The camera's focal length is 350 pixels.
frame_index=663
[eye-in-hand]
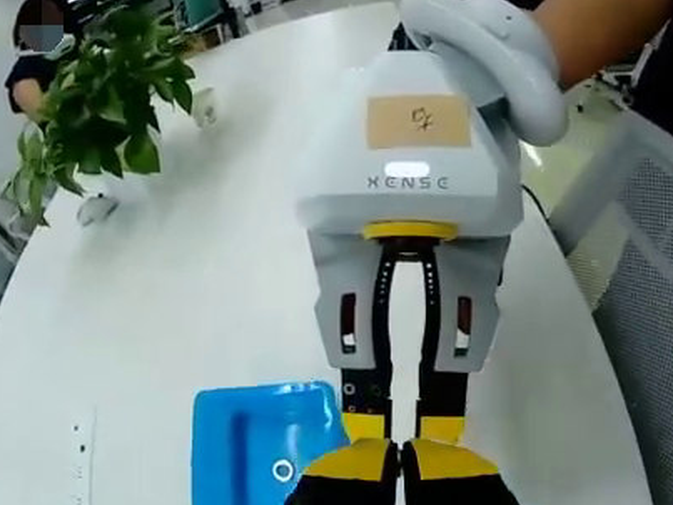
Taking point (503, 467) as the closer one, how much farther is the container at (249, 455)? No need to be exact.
About 2 in

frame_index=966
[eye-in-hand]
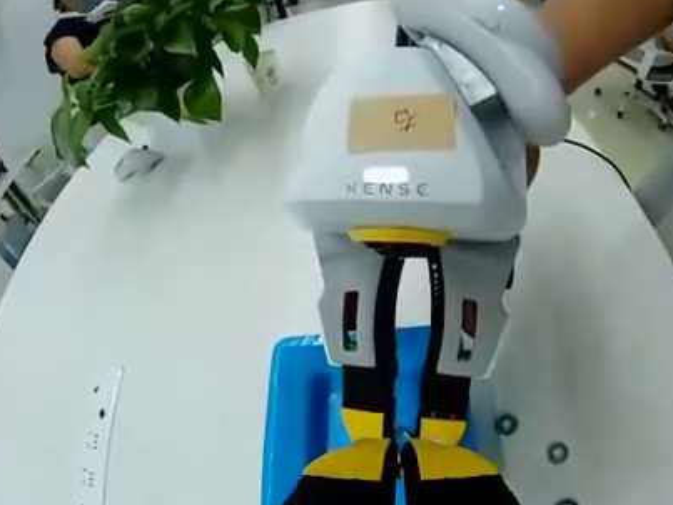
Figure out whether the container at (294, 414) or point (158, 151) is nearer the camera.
The container at (294, 414)

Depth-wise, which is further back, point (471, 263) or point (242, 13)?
Point (242, 13)

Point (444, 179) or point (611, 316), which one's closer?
Point (444, 179)

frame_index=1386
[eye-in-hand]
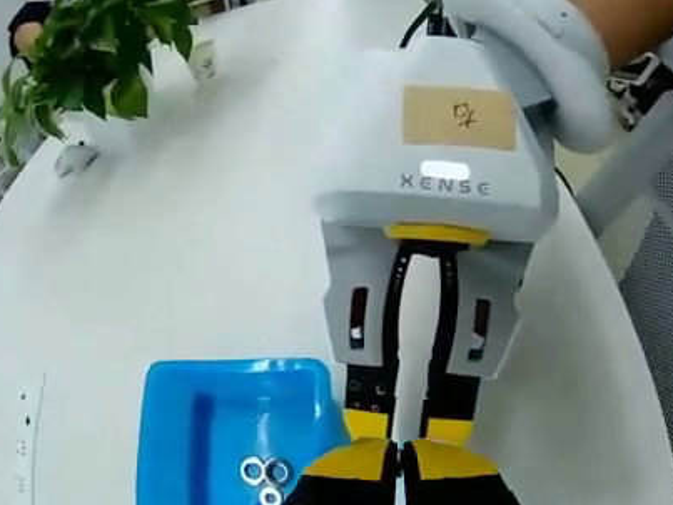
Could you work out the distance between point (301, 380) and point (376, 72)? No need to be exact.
About 7 in

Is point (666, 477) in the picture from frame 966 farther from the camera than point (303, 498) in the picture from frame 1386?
Yes

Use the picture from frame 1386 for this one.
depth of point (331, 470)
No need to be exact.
About 3 in

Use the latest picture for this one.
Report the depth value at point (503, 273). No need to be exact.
About 5 in

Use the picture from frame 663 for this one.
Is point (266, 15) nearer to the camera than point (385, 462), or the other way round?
Point (385, 462)

